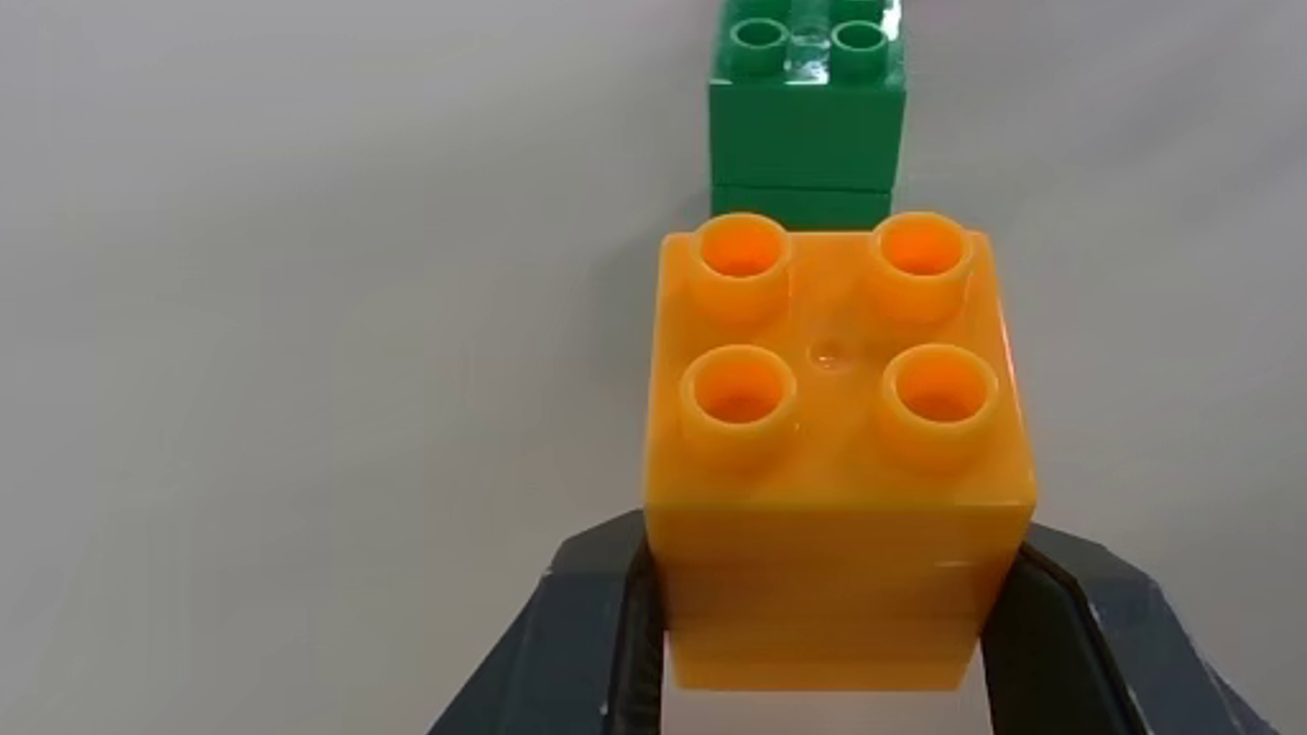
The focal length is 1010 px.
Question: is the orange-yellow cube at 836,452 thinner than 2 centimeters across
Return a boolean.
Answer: false

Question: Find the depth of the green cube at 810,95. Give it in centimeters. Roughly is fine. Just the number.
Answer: 17

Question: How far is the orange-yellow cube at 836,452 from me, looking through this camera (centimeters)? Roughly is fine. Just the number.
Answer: 9

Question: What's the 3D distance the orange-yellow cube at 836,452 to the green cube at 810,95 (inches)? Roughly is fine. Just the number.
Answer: 4

